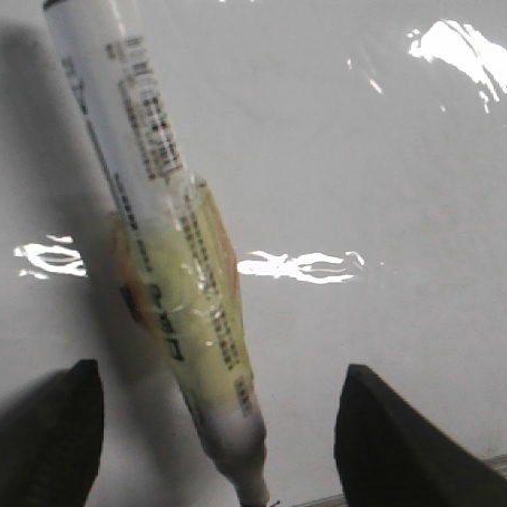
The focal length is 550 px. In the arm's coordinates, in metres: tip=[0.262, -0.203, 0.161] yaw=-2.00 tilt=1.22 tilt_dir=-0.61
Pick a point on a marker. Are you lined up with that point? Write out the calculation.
Marker: pixel (169, 255)
Spot straight below the gripper: (223, 401)
Offset right in the image ≈ -0.024 m
Offset up in the image ≈ 0.013 m
Image right, in the arm's axes = (cos(yaw), sin(yaw)) = (cos(-2.00), sin(-2.00)) = (-0.416, -0.909)
Image up, in the arm's axes = (-sin(yaw), cos(yaw)) = (0.909, -0.416)
Move = offset right · image right + offset up · image up = -0.024 · (-0.416, -0.909) + 0.013 · (0.909, -0.416) = (0.022, 0.016) m
Target = tip + move = (0.262, -0.203) + (0.022, 0.016) = (0.284, -0.187) m
Length of the move = √(0.022² + 0.016²) = 0.027 m
Lined up (within 0.02 m)? 0.027 ≥ 0.02, so no
